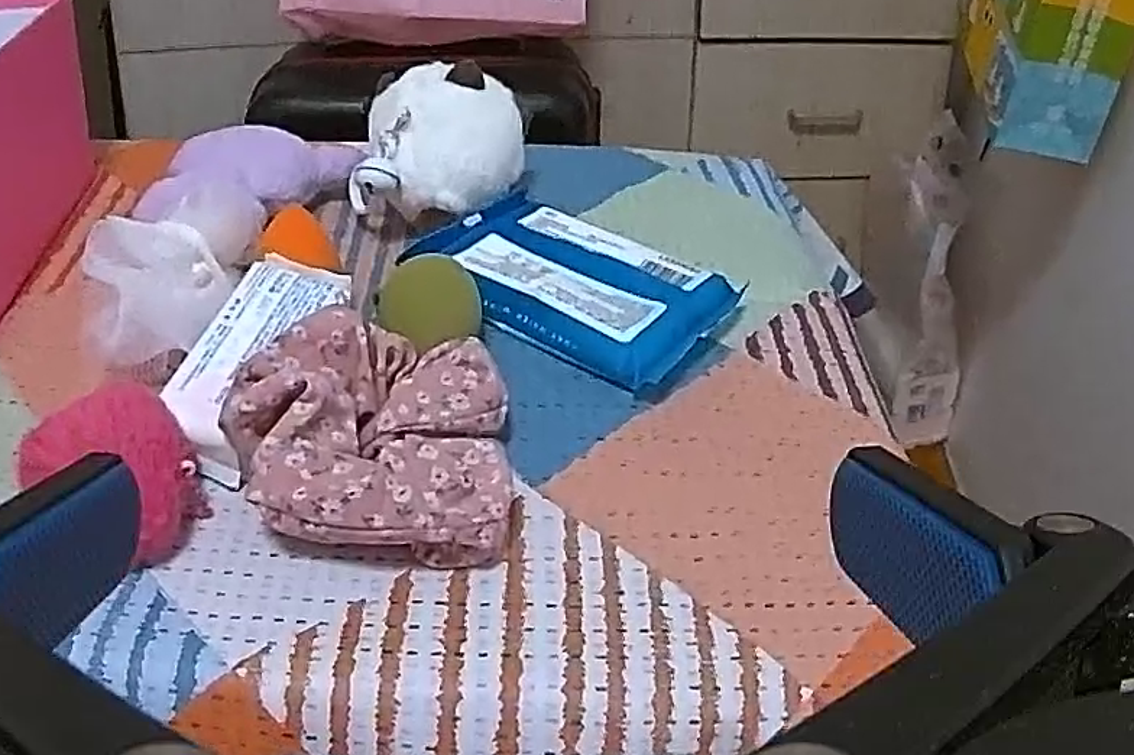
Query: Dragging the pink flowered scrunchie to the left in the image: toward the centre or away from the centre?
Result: Away from the centre.
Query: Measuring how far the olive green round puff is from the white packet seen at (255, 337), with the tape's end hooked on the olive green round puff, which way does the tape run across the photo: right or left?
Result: Left.
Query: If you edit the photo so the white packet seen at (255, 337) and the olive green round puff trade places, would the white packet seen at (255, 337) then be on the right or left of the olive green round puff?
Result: Right.
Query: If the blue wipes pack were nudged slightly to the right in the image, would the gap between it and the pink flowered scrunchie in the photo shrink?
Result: No.
